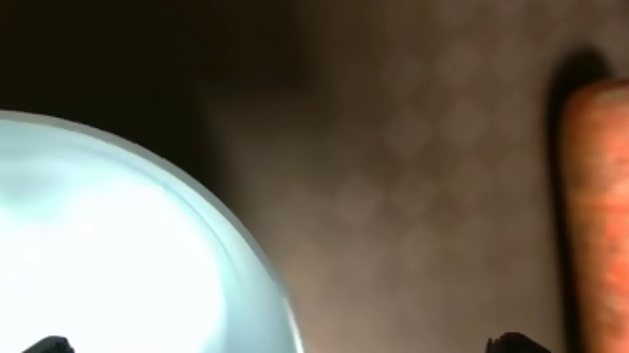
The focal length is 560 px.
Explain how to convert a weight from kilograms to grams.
Multiply the number of kilograms by 1,000 to get grams.
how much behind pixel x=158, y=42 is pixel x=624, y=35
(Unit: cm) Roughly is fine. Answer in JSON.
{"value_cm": 4}
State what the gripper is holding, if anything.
Nothing visible; its tips are apart
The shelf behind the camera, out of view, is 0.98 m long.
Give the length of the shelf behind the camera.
0.98 m
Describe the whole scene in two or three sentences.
A pale, rounded dish-like object with a bright glare fills the lower left, and a reddish-orange, elongated object is partly visible at the right edge. Between them is a brown surface with a faint diamond pattern, with a dark shadowy area at the upper left. Two dark gripper tips show at the bottom edge.
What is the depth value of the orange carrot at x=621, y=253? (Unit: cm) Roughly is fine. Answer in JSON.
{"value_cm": 16}
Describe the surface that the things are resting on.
A brown surface with a faint diamond pattern
